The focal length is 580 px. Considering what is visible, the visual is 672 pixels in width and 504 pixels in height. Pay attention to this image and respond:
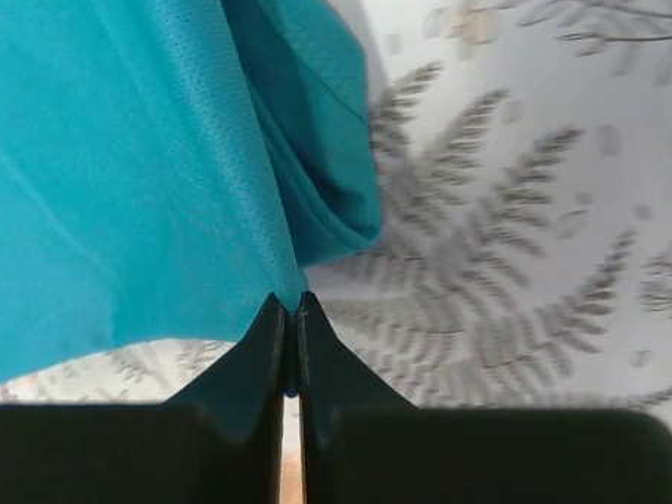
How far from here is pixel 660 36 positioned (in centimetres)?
12.7

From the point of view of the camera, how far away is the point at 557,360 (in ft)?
0.538

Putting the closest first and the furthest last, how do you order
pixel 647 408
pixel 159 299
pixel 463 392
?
pixel 647 408 → pixel 463 392 → pixel 159 299

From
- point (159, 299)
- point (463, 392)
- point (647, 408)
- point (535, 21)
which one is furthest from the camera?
point (159, 299)

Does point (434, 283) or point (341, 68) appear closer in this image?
point (341, 68)

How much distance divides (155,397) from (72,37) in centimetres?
14.2

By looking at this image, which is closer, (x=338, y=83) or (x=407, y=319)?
(x=338, y=83)

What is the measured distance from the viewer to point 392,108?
0.156 metres

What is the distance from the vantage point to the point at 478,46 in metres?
0.142

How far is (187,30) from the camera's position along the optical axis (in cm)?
13.2

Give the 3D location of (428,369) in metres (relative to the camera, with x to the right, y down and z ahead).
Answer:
(0.028, 0.036, 0.181)

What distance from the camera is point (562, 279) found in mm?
155

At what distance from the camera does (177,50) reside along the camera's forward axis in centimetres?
13.5

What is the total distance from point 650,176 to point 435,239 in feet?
0.179

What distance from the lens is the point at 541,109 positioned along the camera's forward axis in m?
0.142

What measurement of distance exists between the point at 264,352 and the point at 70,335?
174 millimetres

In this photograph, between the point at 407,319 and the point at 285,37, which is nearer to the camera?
the point at 285,37

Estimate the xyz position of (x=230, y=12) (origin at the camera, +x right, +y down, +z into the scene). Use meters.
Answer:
(-0.028, -0.063, 0.149)

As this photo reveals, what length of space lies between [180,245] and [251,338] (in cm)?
9.4

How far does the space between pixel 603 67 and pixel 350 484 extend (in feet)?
0.427

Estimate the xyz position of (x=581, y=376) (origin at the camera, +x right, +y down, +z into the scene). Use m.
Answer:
(0.067, 0.034, 0.163)

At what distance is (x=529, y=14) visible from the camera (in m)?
0.135

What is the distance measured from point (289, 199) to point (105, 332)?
121 mm
